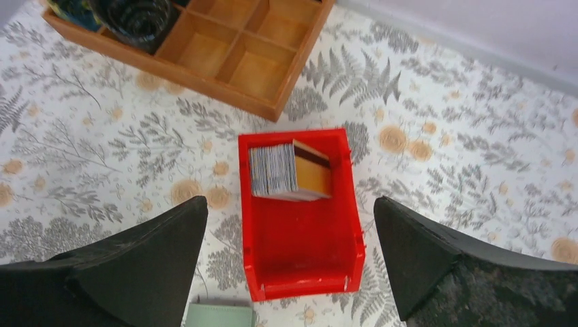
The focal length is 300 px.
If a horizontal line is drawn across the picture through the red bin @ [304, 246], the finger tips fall above it.
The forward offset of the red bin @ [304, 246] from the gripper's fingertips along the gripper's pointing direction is 0.08 m.
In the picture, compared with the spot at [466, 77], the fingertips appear lower.
